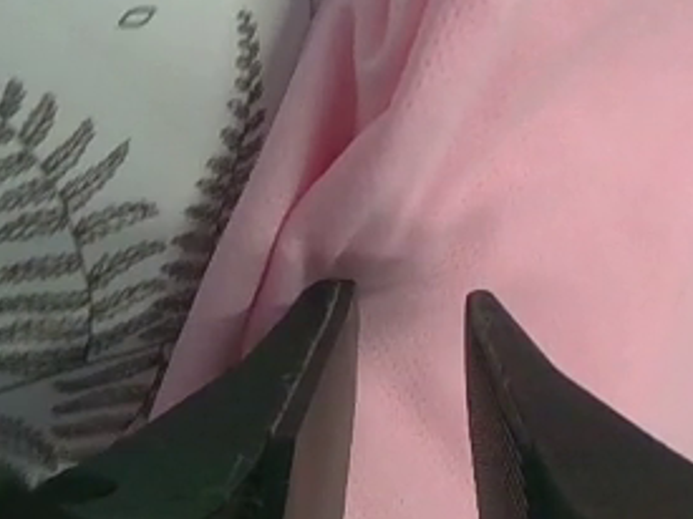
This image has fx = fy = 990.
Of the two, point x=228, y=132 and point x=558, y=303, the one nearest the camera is point x=228, y=132.
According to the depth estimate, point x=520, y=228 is 163 mm from the camera.
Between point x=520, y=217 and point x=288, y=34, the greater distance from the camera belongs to point x=520, y=217.
